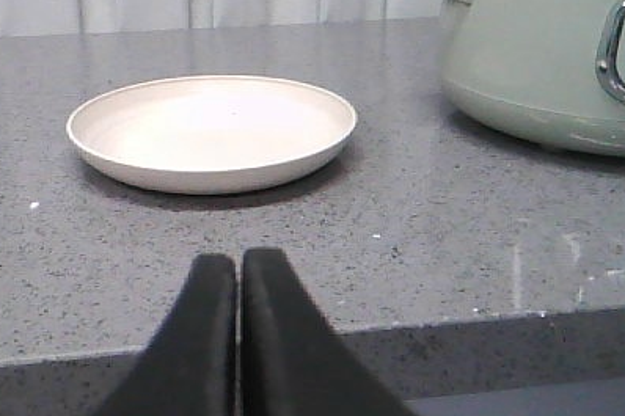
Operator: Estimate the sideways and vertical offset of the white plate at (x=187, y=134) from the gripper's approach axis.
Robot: left 0.027 meters, then down 0.152 meters
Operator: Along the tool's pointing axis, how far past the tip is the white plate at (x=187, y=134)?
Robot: roughly 0.416 meters
